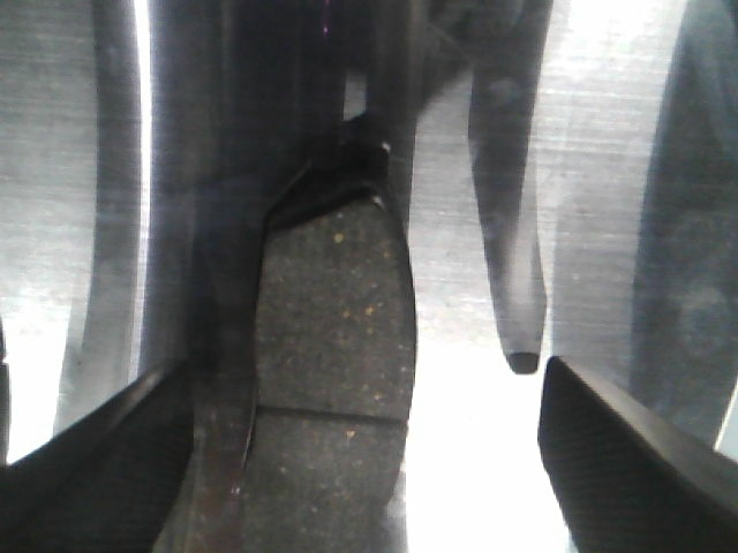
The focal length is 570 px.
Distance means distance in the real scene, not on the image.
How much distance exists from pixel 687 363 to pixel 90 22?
151 millimetres

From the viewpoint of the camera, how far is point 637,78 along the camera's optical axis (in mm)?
115

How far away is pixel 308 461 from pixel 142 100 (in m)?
0.086

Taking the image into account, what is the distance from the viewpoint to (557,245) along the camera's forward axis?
0.127 m

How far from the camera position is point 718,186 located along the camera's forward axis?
4.90 inches

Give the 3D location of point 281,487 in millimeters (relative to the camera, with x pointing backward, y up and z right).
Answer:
(-133, -53, -20)

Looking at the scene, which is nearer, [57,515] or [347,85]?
[57,515]

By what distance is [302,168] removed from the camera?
12.0 cm

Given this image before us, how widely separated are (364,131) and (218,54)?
32 mm

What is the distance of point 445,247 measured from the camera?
12.6cm

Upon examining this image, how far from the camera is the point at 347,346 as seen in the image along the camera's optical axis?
0.121 meters

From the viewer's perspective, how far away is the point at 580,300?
0.433 ft

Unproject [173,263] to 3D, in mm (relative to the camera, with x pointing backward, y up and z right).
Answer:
(-127, -1, -44)

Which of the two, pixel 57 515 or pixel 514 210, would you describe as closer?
pixel 57 515

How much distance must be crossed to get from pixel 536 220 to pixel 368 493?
7.4 centimetres

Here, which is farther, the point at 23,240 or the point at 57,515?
the point at 23,240

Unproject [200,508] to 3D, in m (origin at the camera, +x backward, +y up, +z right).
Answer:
(-0.152, -0.066, -0.045)

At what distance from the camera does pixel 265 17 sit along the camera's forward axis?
4.32 inches

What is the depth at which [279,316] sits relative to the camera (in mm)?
119

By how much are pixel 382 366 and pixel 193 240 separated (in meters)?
0.050

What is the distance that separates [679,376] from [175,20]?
0.138 metres
